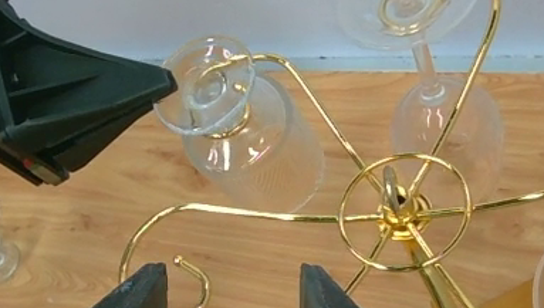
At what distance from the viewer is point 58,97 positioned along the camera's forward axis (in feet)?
1.037

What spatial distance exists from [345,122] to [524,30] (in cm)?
21.0

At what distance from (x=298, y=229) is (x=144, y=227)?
19.2 cm

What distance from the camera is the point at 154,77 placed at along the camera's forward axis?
0.313 m

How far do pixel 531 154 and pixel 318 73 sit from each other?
27.3 cm

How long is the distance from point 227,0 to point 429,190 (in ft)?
1.740

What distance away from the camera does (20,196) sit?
32.79 inches

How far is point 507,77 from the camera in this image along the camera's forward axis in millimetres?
663

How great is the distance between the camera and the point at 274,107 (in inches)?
12.65

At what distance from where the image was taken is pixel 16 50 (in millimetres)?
327

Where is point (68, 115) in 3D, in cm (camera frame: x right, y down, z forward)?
(-10.1, -1.9, 30.3)

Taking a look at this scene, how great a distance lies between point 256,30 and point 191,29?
0.308 feet

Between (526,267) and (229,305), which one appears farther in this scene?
(229,305)

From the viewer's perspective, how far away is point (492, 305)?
51.6 centimetres

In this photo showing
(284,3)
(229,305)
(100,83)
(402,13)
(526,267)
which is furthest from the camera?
(284,3)

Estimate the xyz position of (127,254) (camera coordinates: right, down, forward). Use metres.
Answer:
(-0.170, 0.118, 0.705)

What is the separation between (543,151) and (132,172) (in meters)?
0.478

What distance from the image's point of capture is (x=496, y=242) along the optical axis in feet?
1.856

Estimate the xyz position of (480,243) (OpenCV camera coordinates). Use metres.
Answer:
(0.195, 0.084, 0.571)

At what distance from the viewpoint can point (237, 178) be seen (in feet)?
1.090

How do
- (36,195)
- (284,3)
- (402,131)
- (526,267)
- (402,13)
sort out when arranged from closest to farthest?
(402,13)
(402,131)
(526,267)
(284,3)
(36,195)

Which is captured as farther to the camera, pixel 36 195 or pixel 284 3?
pixel 36 195

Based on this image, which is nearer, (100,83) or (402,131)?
(100,83)
